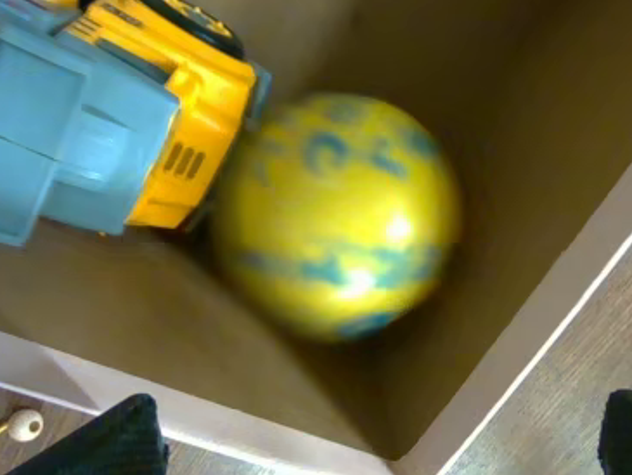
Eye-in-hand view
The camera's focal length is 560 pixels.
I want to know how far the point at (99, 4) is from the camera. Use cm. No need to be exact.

14 cm

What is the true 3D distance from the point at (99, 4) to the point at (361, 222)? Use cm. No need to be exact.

8 cm

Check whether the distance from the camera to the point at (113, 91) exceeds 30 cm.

nope

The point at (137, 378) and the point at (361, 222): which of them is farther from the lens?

the point at (361, 222)

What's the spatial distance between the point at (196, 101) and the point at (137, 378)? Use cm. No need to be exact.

7 cm

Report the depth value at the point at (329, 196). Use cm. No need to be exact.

15 cm

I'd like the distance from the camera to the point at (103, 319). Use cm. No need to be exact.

14 cm

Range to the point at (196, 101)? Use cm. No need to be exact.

15 cm

